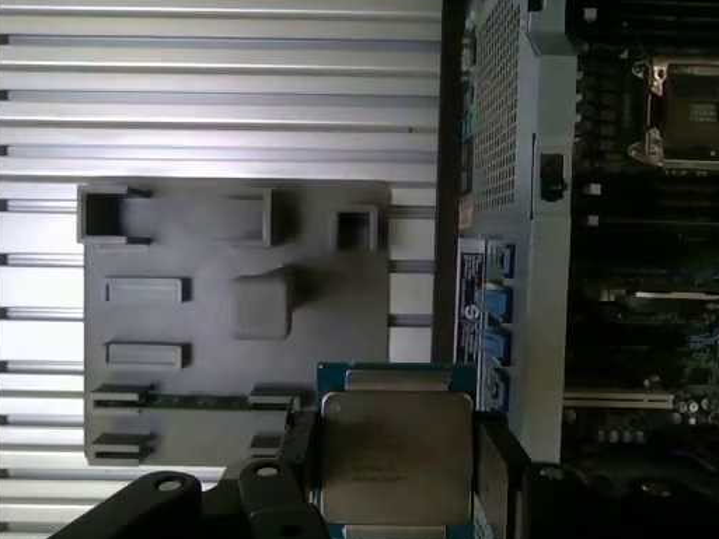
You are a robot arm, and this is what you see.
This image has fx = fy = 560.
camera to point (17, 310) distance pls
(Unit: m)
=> 0.402 m
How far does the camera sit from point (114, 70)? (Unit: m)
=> 0.393 m
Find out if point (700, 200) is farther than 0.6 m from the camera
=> No
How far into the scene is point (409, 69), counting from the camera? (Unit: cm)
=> 39.4 cm
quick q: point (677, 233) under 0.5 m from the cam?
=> Yes
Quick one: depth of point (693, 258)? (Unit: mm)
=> 385 mm
